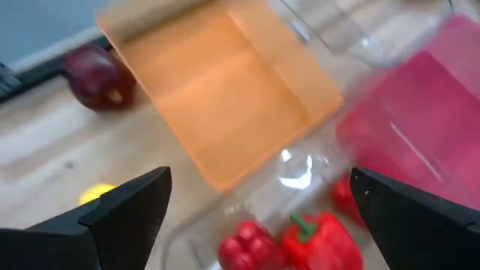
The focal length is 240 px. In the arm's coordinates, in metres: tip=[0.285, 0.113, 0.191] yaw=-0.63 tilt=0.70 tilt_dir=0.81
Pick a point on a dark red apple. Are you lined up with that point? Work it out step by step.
Dark red apple: pixel (99, 76)
Spot straight below the gripper: (233, 207)
Error right in the image ≈ -0.150 m
Error up in the image ≈ 0.131 m
Image right, in the arm's axes = (cos(yaw), sin(yaw)) = (cos(-0.63), sin(-0.63)) = (0.808, -0.589)
Image up, in the arm's axes = (-sin(yaw), cos(yaw)) = (0.589, 0.808)
Move = error right × image right + error up × image up = -0.150 × (0.808, -0.589) + 0.131 × (0.589, 0.808) = (-0.044, 0.194) m
Goal = tip + move = (0.285, 0.113) + (-0.044, 0.194) = (0.241, 0.307) m
Distance to move = √((-0.044)² + 0.194²) = 0.199 m
Lined up (within 0.02 m)? 0.199 ≥ 0.02, so no
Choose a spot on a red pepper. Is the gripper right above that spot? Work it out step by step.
Red pepper: pixel (319, 246)
Spot straight below the gripper: (233, 207)
Error right in the image ≈ 0.077 m
Error up in the image ≈ -0.039 m
Image right, in the arm's axes = (cos(yaw), sin(yaw)) = (cos(-0.63), sin(-0.63)) = (0.808, -0.589)
Image up, in the arm's axes = (-sin(yaw), cos(yaw)) = (0.589, 0.808)
Move = error right × image right + error up × image up = 0.077 × (0.808, -0.589) + (-0.039) × (0.589, 0.808) = (0.039, -0.077) m
Goal = tip + move = (0.285, 0.113) + (0.039, -0.077) = (0.324, 0.036) m
Distance to move = √(0.039² + (-0.077)²) = 0.086 m
Lined up (within 0.02 m)? 0.086 ≥ 0.02, so no
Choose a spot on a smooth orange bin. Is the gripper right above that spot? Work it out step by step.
Smooth orange bin: pixel (237, 85)
Spot straight below the gripper: (233, 207)
Error right in the image ≈ 0.004 m
Error up in the image ≈ 0.165 m
Image right, in the arm's axes = (cos(yaw), sin(yaw)) = (cos(-0.63), sin(-0.63)) = (0.808, -0.589)
Image up, in the arm's axes = (-sin(yaw), cos(yaw)) = (0.589, 0.808)
Move = error right × image right + error up × image up = 0.004 × (0.808, -0.589) + 0.165 × (0.589, 0.808) = (0.100, 0.131) m
Goal = tip + move = (0.285, 0.113) + (0.100, 0.131) = (0.385, 0.244) m
Distance to move = √(0.100² + 0.131²) = 0.165 m
Lined up (within 0.02 m)? 0.165 ≥ 0.02, so no
